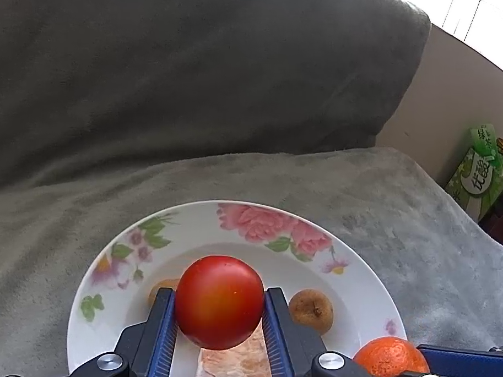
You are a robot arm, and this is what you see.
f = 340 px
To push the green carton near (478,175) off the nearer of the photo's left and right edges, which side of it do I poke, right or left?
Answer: Left.
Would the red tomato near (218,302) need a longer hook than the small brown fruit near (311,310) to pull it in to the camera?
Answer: No.
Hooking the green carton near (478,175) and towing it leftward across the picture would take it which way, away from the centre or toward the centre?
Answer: Toward the centre.
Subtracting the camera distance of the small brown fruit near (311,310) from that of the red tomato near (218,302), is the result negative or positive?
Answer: Negative.
